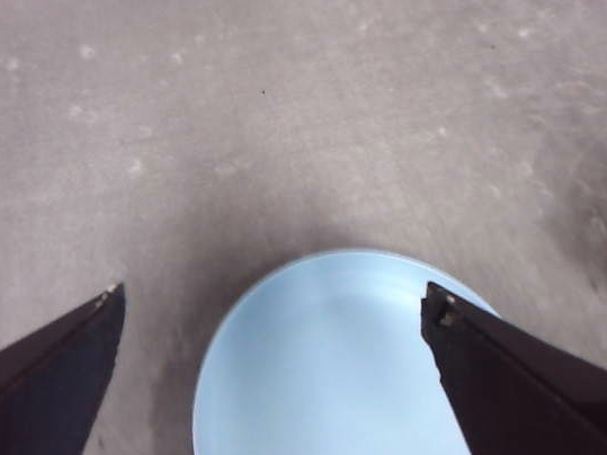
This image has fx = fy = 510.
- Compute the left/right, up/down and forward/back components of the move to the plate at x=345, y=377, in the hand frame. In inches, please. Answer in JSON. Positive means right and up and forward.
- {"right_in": 1.7, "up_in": -5.7, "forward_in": 5.6}
